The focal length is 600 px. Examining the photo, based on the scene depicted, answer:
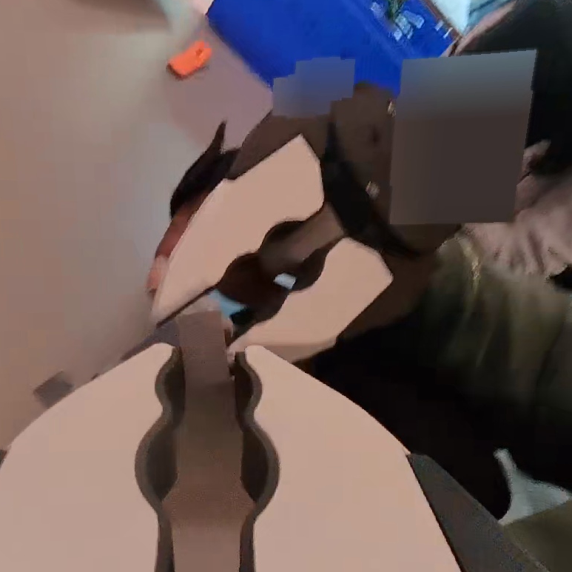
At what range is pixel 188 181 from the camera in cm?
24.3

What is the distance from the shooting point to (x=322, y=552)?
73 mm

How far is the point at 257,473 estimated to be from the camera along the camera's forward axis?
0.099m

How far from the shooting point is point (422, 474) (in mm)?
90

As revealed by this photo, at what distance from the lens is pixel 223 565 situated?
8.89 inches
